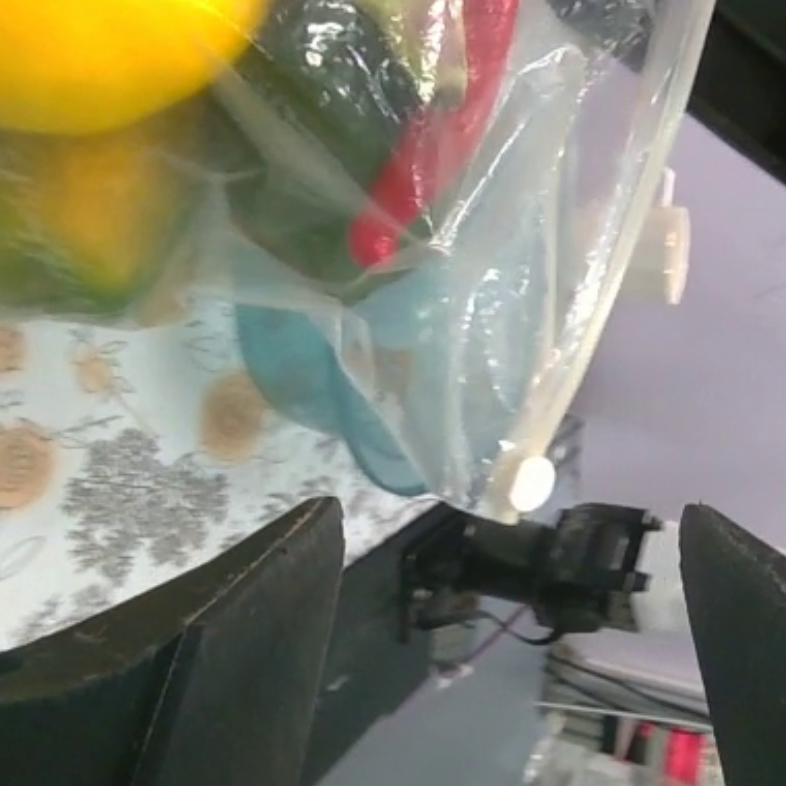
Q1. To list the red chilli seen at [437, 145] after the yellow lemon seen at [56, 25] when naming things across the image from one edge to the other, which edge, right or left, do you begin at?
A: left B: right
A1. A

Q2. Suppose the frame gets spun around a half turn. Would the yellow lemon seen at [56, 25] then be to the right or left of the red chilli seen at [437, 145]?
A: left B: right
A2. B

